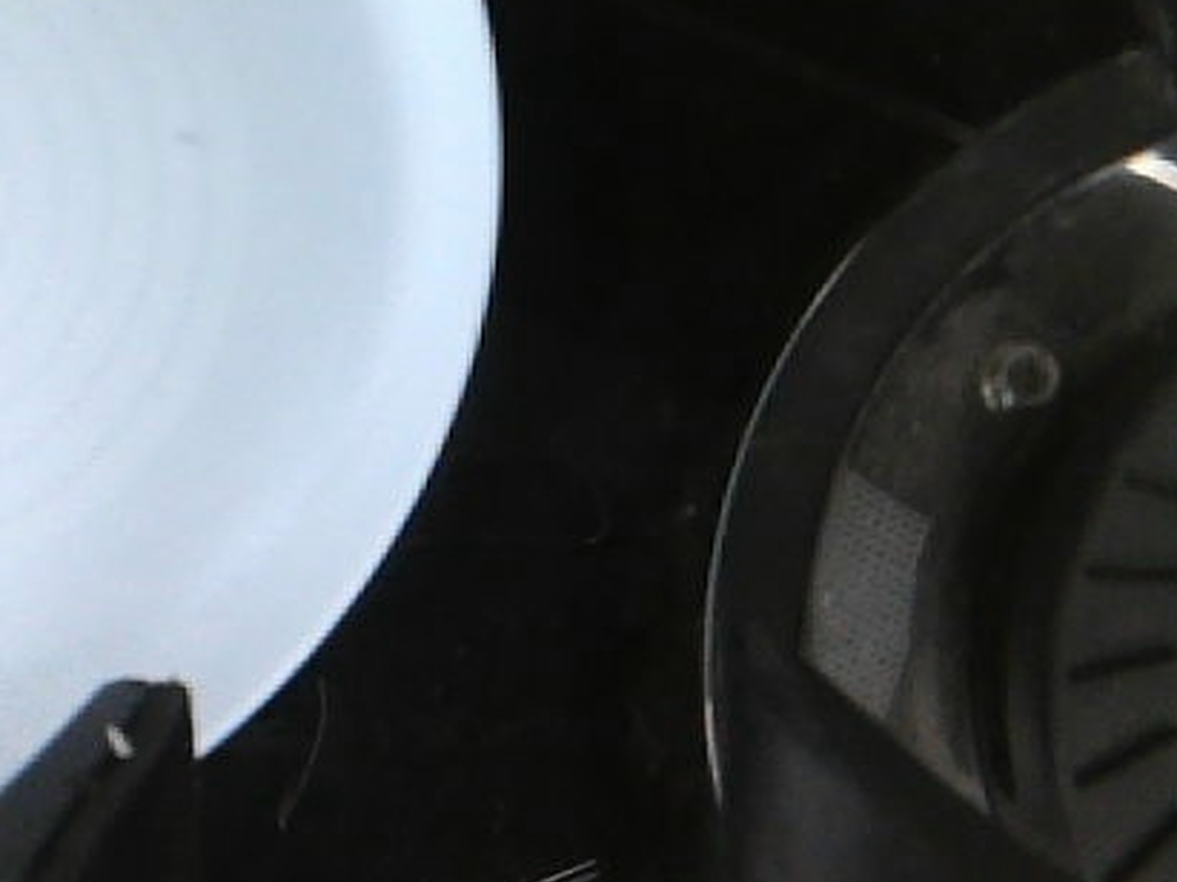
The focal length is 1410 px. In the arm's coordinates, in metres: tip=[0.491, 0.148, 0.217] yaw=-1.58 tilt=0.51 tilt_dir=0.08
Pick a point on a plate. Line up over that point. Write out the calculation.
Plate: pixel (12, 113)
Where the gripper would land: (486, 700)
Offset right in the image: about -0.066 m
Offset up in the image: about 0.084 m
Image right, in the arm's axes = (cos(yaw), sin(yaw)) = (cos(-1.58), sin(-1.58)) = (-0.009, -1.000)
Image up, in the arm's axes = (-sin(yaw), cos(yaw)) = (1.000, -0.009)
Move = offset right * image right + offset up * image up = -0.066 * (-0.009, -1.000) + 0.084 * (1.000, -0.009) = (0.085, 0.065) m
Goal = tip + move = (0.491, 0.148) + (0.085, 0.065) = (0.576, 0.213) m
Distance to move = sqrt(0.085^2 + 0.065^2) = 0.107 m
Lined up before moving (within 0.02 m)? 0.107 >= 0.02, so no
